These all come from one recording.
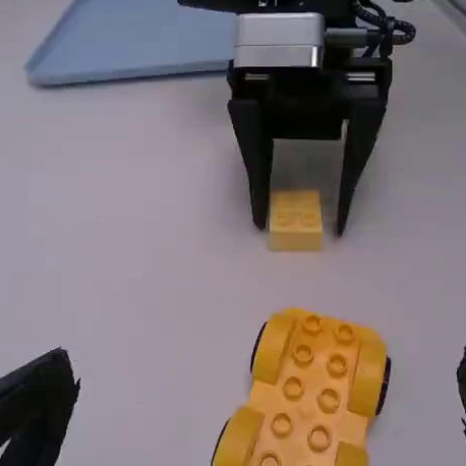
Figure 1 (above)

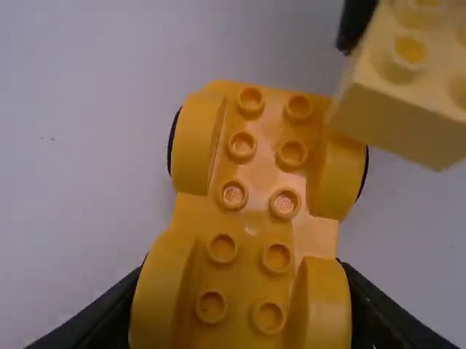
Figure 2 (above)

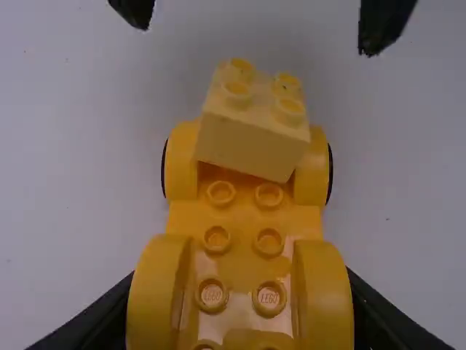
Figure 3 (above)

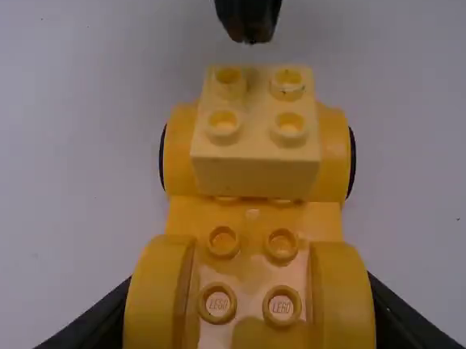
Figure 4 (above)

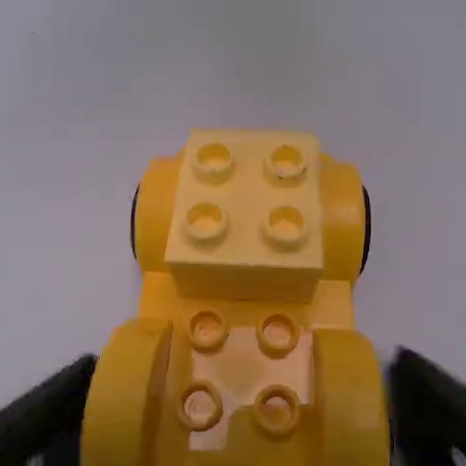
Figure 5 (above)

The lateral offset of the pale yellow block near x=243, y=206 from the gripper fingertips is 0.1cm left.
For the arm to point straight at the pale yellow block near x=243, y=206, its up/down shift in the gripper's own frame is 4.2cm up.
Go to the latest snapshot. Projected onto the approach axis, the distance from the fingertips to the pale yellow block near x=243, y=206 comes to 0.7cm.
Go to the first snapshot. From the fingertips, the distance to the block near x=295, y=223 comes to 15.8cm.
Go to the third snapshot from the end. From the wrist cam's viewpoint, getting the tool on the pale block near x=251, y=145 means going up.
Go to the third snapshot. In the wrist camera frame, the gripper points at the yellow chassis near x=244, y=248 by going up.
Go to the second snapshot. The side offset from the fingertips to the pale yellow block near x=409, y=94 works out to 3.5cm right.
